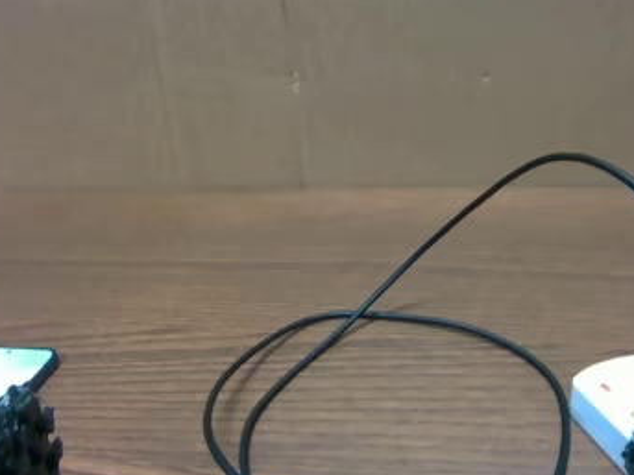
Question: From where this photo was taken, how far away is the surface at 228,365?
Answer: 41.1 cm

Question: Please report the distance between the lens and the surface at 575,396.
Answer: 32.3 cm

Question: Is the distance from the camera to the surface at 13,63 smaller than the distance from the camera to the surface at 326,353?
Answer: No

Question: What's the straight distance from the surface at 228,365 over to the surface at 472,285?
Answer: 19.1 cm

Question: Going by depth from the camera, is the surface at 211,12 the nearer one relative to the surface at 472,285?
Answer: No

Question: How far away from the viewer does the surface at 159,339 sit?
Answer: 44.4 cm

